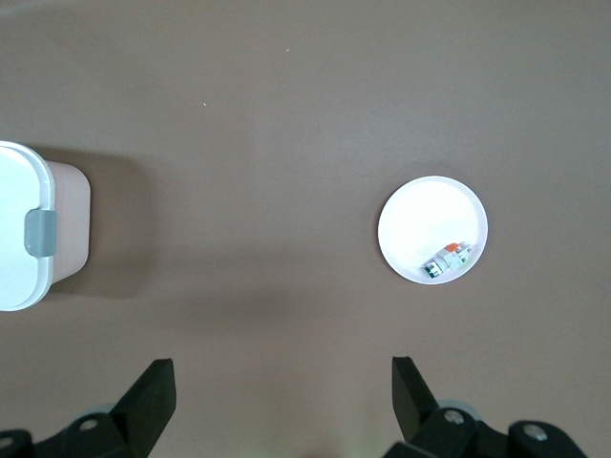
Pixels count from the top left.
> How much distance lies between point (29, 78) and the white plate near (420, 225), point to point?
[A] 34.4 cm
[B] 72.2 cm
[B]
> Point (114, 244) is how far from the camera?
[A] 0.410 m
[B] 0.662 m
[B]
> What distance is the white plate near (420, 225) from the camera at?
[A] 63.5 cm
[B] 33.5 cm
[A]
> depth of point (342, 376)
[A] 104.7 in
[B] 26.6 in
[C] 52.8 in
[B]
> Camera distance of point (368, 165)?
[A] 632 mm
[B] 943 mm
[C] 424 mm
[A]
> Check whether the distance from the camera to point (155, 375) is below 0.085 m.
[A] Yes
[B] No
[B]
